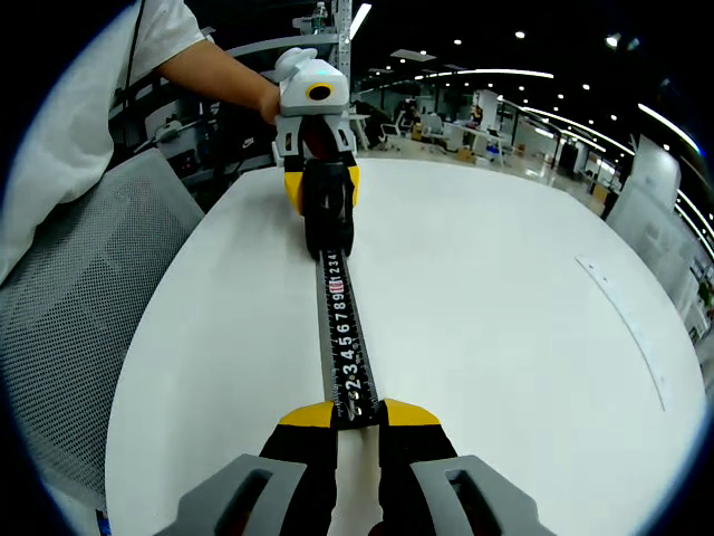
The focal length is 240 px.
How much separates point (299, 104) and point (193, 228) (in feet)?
0.819

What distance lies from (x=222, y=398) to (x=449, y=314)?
17.6cm

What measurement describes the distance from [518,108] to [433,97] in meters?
2.065

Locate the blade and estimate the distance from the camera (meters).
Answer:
(340, 346), 0.142 meters

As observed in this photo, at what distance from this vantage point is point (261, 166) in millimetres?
954

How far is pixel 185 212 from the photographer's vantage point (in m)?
0.290

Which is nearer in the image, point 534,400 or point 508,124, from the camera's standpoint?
point 534,400

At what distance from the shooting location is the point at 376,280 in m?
0.204

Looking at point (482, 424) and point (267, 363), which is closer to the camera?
point (482, 424)

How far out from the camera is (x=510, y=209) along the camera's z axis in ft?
1.129

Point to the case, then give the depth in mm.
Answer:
[325, 207], 202 mm

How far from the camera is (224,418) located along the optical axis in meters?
0.111

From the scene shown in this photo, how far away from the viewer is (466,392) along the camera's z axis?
0.131 meters

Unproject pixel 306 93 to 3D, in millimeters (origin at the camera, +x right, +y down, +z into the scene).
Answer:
(-60, -209, 192)

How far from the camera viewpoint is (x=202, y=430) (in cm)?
10.2

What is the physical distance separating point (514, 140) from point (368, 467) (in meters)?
6.109

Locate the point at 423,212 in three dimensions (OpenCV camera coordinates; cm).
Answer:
(8.5, -9.6, 30.3)

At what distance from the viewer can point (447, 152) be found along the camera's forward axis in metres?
3.840

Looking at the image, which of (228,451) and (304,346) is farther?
(304,346)
